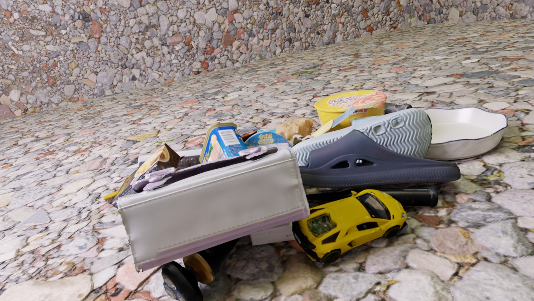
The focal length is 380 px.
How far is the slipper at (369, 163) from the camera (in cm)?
57.7
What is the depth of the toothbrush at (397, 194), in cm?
54.2
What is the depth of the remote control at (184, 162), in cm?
79.3
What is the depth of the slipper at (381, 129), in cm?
65.5
